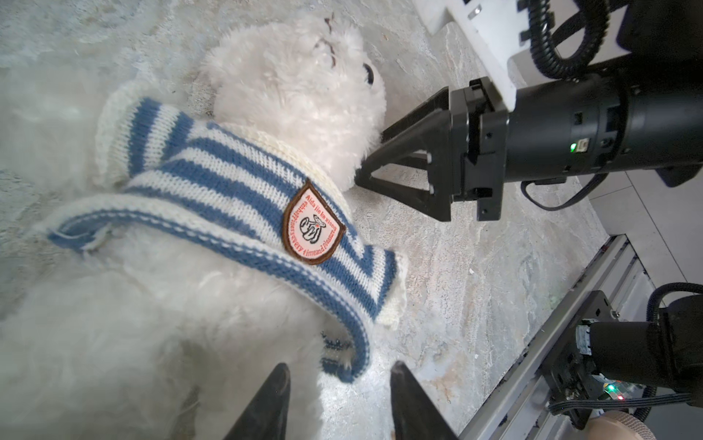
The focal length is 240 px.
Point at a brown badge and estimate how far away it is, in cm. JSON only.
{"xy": [313, 230], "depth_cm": 12.3}
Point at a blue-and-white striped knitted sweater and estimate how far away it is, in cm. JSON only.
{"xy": [206, 184], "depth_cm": 11.2}
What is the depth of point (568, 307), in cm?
33.9
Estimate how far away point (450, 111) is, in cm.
15.2
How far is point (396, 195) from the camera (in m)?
0.19
